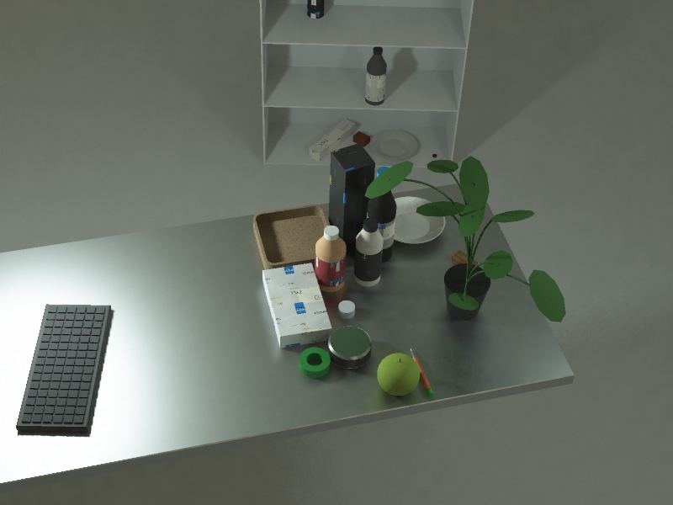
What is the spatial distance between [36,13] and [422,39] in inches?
67.58

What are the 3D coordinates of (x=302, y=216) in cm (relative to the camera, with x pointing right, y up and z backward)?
(-7.5, 7.9, -246.0)

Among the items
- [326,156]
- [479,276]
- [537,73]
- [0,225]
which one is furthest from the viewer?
[537,73]

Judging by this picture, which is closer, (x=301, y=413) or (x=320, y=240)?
(x=301, y=413)

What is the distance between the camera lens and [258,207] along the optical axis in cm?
362.1

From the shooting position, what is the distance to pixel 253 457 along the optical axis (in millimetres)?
2950

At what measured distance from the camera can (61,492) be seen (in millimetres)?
2858

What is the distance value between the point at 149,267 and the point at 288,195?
1.357 m

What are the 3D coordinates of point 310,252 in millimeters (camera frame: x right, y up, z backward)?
(-55, -1, -2384)

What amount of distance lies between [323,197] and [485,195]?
1.637m

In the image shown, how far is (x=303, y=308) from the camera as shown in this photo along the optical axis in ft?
7.313

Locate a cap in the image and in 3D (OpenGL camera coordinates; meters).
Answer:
(347, 309), at (0.021, -0.114, -2.253)

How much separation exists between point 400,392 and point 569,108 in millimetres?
2212

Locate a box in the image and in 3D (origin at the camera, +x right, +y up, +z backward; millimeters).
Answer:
(349, 189), at (27, 129, -2294)

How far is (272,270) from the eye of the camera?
2.299 metres

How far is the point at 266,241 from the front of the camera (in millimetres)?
2403

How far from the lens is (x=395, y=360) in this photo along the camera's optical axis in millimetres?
2093

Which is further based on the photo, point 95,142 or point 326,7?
point 95,142

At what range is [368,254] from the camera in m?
2.257
